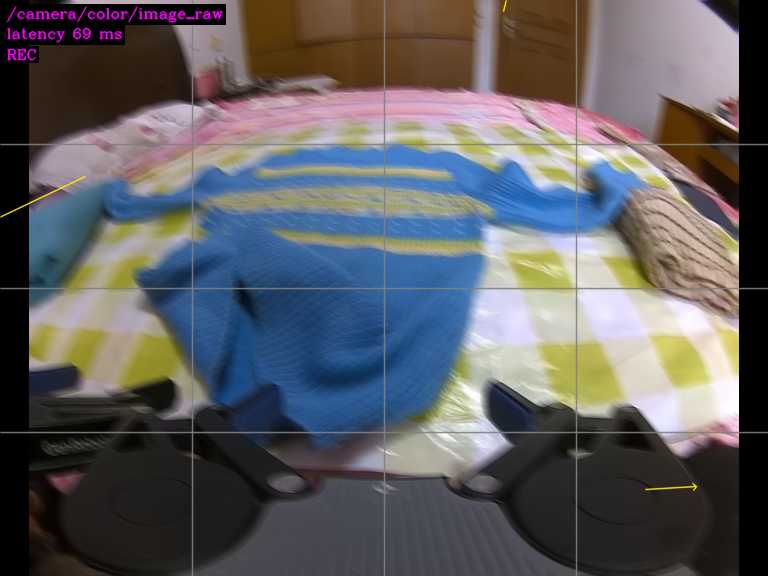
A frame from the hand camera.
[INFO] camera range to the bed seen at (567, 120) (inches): 33.1
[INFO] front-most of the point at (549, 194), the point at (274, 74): point at (549, 194)
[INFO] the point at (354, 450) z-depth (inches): 6.7
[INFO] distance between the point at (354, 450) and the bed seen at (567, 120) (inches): 45.2
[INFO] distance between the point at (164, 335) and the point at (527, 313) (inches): 11.8
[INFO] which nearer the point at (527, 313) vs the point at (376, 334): point at (376, 334)
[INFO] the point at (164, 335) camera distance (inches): 9.4
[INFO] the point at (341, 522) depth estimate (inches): 1.8
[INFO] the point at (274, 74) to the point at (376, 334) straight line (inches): 100.3
